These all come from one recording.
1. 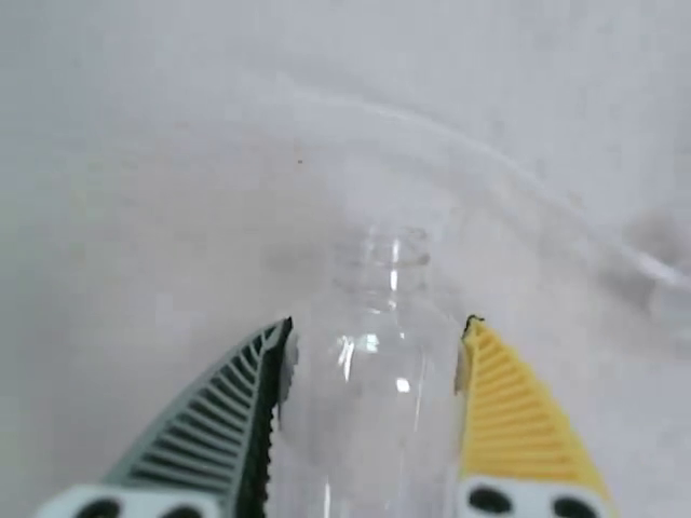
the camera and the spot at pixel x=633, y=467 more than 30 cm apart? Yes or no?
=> no
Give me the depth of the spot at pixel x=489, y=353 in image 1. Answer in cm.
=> 11.4 cm
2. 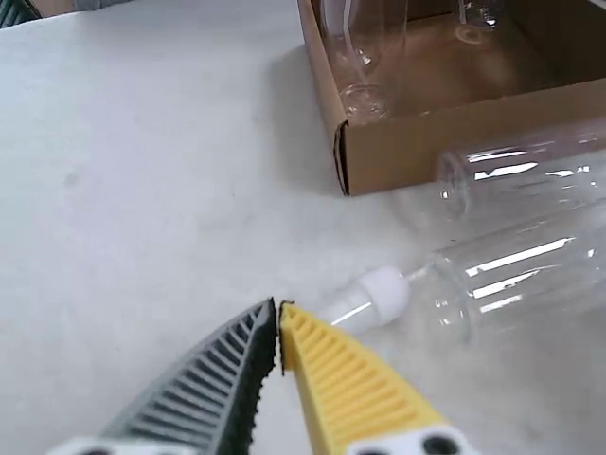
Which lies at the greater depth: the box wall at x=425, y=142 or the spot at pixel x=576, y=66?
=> the spot at pixel x=576, y=66
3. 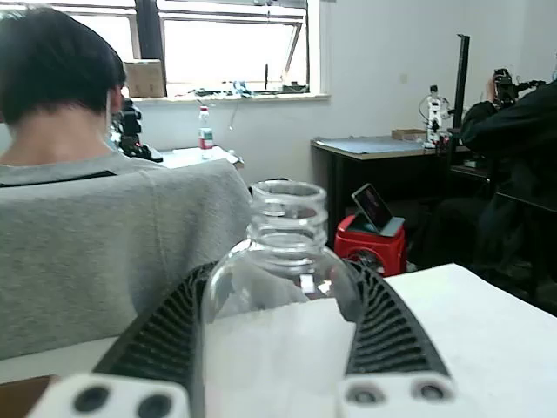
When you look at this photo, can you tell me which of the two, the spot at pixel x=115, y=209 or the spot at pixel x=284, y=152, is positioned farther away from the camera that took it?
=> the spot at pixel x=284, y=152
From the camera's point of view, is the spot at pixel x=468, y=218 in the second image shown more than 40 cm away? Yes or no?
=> no
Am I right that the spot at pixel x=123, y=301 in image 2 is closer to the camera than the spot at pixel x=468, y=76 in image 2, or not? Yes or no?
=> yes
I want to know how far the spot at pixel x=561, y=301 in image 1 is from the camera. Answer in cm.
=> 13.3 cm
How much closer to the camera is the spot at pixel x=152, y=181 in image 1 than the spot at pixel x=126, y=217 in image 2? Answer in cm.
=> 16.4 cm
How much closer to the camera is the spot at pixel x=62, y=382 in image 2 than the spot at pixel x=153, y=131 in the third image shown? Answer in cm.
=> 222.4 cm
